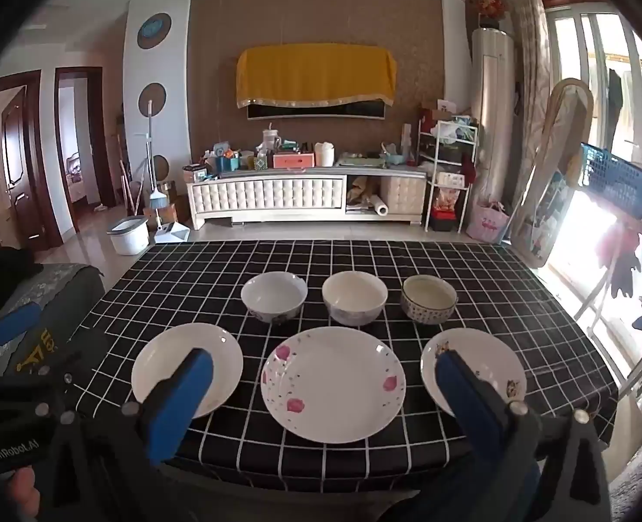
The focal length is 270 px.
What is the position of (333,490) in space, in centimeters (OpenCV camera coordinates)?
(1.6, 29.6, 24.8)

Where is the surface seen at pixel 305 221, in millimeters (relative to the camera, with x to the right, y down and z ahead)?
(-118, -292, 1956)

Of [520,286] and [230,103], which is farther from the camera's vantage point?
[230,103]

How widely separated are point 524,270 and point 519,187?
4.896 ft

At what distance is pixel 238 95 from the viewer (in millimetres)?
1632

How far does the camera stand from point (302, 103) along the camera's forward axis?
1.70m

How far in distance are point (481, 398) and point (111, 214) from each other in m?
3.72

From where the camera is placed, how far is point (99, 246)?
1.77 meters

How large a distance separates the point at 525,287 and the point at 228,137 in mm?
2130

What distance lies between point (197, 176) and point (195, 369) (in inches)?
74.06

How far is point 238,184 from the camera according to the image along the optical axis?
1735mm

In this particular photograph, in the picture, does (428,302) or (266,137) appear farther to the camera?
(266,137)

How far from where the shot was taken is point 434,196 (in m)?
1.75

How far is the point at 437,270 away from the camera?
1.945 feet

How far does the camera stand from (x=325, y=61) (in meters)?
1.53

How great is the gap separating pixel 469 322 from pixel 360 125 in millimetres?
1819

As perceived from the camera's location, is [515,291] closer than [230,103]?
Yes

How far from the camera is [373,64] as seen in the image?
5.032ft

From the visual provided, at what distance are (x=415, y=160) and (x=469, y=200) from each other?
1.720 feet

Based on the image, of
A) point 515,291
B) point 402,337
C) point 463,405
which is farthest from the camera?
point 515,291

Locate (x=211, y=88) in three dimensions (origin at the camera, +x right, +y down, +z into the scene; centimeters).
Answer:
(-87.6, -139.1, 166.2)

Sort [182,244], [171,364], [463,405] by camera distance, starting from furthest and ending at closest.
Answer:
[182,244], [171,364], [463,405]

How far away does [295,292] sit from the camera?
1.523 feet
